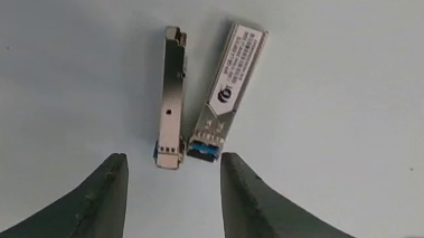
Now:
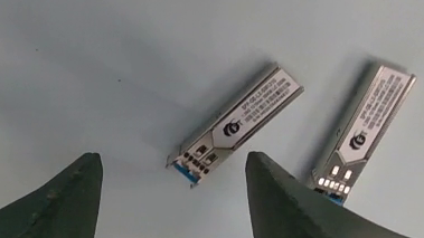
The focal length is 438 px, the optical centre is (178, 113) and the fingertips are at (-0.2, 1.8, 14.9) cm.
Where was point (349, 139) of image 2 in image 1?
[217, 93]
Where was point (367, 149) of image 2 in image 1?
[234, 101]
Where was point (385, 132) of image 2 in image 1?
[247, 85]
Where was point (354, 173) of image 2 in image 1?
[225, 125]
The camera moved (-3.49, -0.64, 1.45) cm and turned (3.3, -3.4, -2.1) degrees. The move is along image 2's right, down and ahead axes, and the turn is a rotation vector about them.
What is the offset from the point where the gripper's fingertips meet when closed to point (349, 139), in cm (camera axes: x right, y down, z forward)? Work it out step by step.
Same point in image 1: (217, 93)
Lens distortion: small
With the camera's turn undone = (217, 93) rotated by (-3.3, 3.4, 2.1) degrees = (244, 120)
Disparity in x = 244 - 349 = -105 px
Pixels from centre = 244 - 178 = 66 px
Depth = (focal length * move right - pixels from centre * move ahead) / disparity = (438 * (-3.49) - 66 * 1.45) / (-105) = (-1528.62 - 95.7) / (-105) = -1624.32 / (-105) = 15.5 cm
Right of the camera = (x - centre x) * depth / focal length = (349 - 178) * 15.5 / 438 = 6.1 cm
Down from the camera = (y - centre y) * depth / focal length = (139 - 113) * 15.5 / 438 = 0.9 cm
Offset = (right, down, depth) - fingertips = (6.1, 0.9, 15.5) - (-0.2, 1.8, 14.9) = (6.3, -0.9, 0.6) cm
Would closing now pinch that exact spot? no
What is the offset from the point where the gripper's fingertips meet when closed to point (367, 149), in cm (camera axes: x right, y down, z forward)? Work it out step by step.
Same point in image 1: (234, 101)
Lens distortion: small
With the camera's turn undone = (234, 101) rotated by (-3.3, 3.4, 2.1) degrees = (261, 129)
Disparity in x = 261 - 367 = -106 px
Pixels from centre = 261 - 178 = 83 px
Depth = (focal length * move right - pixels from centre * move ahead) / disparity = (438 * (-3.49) - 83 * 1.45) / (-106) = (-1528.62 - 120.35) / (-106) = -1648.97 / (-106) = 15.6 cm
Right of the camera = (x - centre x) * depth / focal length = (367 - 178) * 15.6 / 438 = 6.7 cm
Down from the camera = (y - centre y) * depth / focal length = (149 - 113) * 15.6 / 438 = 1.3 cm
Offset = (right, down, depth) - fingertips = (6.7, 1.3, 15.6) - (-0.2, 1.8, 14.9) = (6.9, -0.5, 0.7) cm
Would closing now pinch that exact spot? no
